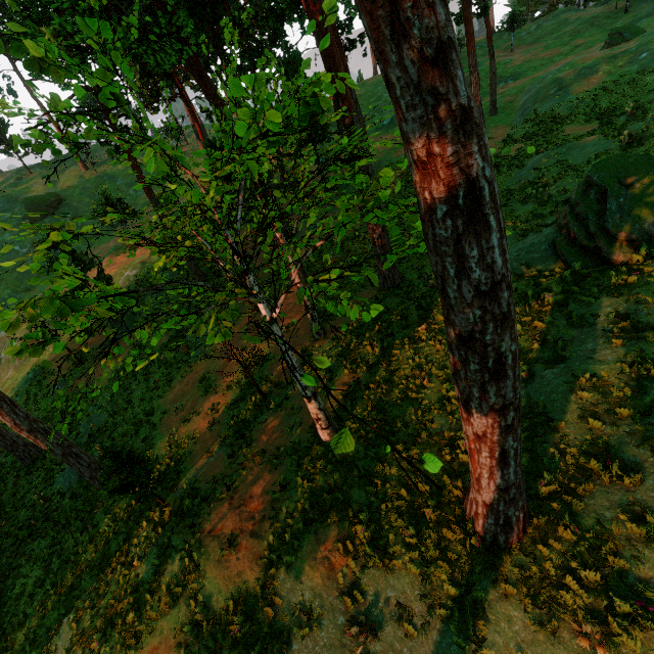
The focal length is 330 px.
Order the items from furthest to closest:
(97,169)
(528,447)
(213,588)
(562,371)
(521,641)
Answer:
(97,169)
(213,588)
(562,371)
(528,447)
(521,641)

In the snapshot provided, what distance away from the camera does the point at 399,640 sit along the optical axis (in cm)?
702

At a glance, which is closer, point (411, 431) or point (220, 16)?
point (411, 431)

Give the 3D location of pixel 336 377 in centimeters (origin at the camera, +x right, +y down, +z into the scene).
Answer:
(41, 215, 1388)

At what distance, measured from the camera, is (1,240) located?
168ft

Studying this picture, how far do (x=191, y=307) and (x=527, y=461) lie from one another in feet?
83.4

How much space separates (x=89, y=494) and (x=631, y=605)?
20.5 m

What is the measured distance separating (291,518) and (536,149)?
28741 mm

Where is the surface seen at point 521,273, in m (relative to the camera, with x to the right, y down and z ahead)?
(7.39, -2.04, 12.41)

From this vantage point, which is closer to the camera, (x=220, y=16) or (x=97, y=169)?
(x=220, y=16)

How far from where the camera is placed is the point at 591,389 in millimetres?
7836

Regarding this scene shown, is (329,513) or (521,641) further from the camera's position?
(329,513)

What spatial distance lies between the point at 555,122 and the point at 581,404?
28.5 m

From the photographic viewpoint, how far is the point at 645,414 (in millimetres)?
6918

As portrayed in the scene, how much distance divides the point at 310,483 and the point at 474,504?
510cm

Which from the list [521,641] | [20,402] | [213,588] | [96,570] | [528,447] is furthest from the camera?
[20,402]

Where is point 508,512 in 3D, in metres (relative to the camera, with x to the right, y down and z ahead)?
(3.47, 3.54, 6.25)

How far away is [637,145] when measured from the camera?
50.8ft

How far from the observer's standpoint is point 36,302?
466 cm

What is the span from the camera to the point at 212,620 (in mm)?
8609

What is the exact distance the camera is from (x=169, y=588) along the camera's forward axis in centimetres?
980

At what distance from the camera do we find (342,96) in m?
13.2

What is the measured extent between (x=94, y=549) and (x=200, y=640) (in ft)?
27.9
